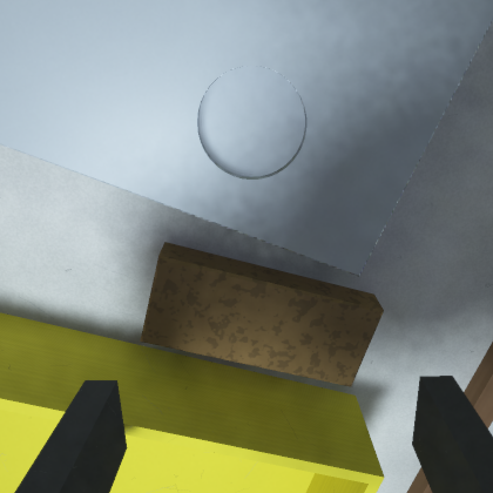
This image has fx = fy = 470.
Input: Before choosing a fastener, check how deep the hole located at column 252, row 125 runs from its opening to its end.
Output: approx. 0.004 m
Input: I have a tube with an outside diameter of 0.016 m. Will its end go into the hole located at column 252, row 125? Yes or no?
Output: yes
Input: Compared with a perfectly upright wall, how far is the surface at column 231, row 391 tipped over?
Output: approx. 0 deg
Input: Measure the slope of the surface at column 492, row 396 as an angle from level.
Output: approx. 0 deg
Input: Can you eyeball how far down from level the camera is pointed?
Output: approx. 70 deg
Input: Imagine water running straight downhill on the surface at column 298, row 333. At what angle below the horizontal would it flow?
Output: approx. 0 deg
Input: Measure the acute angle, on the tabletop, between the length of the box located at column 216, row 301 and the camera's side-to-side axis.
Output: approx. 15 deg
